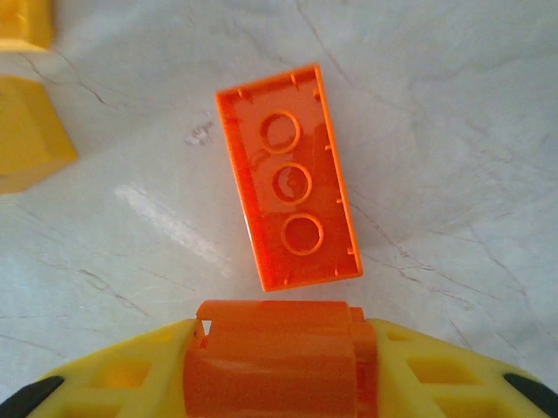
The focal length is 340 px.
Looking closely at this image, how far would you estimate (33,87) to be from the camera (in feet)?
0.398

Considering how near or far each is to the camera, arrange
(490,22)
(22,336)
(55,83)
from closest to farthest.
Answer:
(490,22) → (55,83) → (22,336)

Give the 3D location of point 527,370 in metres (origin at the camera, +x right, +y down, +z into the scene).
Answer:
(0.084, 0.053, 0.113)

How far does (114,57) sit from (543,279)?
16.1 cm

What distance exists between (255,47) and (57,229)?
10.2 centimetres

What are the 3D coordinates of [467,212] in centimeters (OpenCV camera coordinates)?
(6.1, 0.1, 10.8)

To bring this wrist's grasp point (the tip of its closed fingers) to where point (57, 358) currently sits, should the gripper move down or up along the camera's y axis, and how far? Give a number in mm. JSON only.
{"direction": "down", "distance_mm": 28}

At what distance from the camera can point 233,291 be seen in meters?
0.126

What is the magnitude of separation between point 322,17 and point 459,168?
0.210 feet

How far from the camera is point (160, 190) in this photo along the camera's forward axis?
0.407ft

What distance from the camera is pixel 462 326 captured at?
4.49 inches

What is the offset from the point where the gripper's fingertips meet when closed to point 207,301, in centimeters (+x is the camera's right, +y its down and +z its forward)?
(-2.0, -1.0, 0.0)

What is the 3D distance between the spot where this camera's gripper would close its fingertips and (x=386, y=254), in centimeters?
4.6

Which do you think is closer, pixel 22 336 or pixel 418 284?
pixel 418 284

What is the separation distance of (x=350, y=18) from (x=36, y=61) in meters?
0.113

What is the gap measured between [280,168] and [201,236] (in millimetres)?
41

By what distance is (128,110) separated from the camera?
121 millimetres

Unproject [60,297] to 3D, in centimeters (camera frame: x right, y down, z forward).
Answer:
(-8.7, 3.6, 13.8)

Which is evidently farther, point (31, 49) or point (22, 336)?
point (22, 336)

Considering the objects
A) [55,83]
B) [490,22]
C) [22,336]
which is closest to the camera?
[490,22]

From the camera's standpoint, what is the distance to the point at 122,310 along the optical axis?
13.5 centimetres

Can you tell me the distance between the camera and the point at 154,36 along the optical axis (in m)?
0.116

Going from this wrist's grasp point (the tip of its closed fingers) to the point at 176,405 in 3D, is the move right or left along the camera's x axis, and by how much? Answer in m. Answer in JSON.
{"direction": "left", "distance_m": 0.021}

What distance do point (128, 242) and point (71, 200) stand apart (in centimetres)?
2.8

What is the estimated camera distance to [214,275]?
12.6 cm

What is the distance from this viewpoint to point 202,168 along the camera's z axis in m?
0.120
